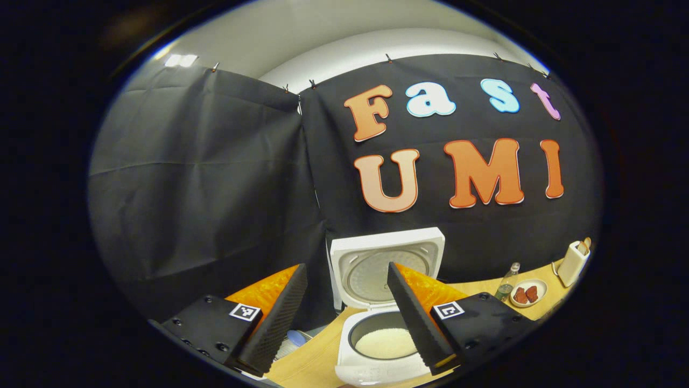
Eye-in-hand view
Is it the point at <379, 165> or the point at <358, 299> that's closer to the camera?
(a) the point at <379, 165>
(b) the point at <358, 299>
b

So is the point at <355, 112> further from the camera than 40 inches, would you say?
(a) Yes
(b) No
b

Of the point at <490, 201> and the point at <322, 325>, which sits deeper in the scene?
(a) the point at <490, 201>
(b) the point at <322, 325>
b

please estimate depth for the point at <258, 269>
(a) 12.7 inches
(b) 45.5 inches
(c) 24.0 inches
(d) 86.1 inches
c

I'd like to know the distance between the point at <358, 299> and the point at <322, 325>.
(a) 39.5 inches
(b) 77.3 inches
a

